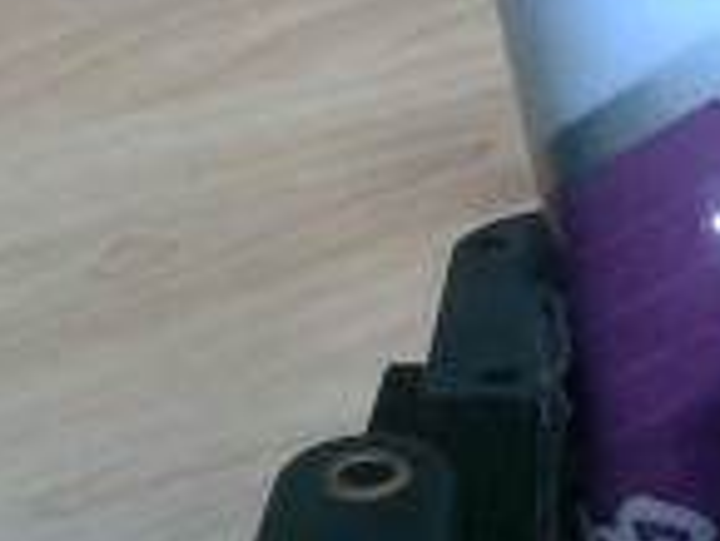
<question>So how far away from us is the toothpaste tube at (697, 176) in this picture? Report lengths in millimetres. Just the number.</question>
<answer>81</answer>
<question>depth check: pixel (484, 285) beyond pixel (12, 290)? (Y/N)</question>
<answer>N</answer>
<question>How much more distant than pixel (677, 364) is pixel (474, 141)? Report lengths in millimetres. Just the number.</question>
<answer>229</answer>
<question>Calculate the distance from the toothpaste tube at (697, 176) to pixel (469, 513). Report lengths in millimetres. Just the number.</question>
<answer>31</answer>
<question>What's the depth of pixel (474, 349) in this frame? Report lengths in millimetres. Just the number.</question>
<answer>82</answer>
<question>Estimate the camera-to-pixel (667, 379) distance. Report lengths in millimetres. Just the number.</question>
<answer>85</answer>
